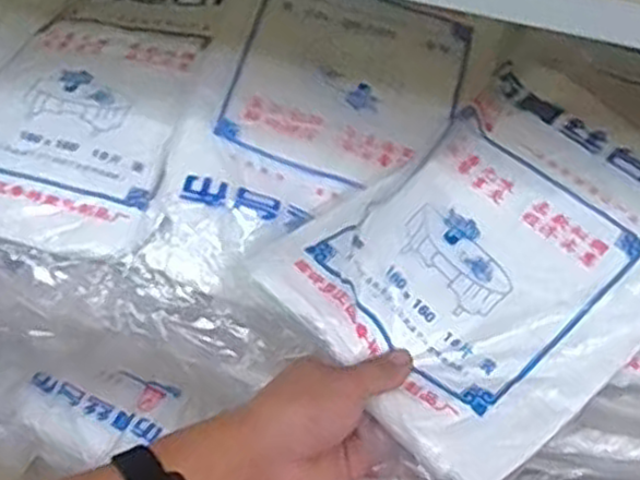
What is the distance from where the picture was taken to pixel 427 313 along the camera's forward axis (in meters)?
0.548

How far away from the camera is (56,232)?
592mm

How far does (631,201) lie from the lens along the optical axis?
1.962 feet

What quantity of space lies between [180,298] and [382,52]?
0.275 meters

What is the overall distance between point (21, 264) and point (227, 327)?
0.524 ft

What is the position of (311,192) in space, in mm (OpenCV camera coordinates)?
(-7, -36, 629)

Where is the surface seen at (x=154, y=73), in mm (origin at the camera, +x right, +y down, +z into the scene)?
(-138, -138, 677)

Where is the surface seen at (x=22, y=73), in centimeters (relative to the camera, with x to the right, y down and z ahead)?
(-25.1, -14.0, 67.9)

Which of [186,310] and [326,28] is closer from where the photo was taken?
[186,310]

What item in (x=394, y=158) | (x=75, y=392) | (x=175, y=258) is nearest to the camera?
(x=175, y=258)

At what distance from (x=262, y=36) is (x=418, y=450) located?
0.363 meters

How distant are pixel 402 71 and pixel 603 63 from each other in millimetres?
189

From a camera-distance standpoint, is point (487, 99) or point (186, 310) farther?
point (487, 99)

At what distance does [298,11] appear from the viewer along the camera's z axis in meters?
0.696

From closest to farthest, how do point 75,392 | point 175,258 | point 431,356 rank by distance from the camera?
point 431,356 < point 175,258 < point 75,392

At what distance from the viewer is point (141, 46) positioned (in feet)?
2.306

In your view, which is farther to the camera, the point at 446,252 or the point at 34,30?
the point at 34,30

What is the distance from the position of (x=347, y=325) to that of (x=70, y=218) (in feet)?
0.751

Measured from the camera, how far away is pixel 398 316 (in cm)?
54.3

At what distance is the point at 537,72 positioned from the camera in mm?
684

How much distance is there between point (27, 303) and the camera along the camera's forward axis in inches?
23.56

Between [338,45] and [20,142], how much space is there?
271mm

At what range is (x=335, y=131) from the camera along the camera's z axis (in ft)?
2.155
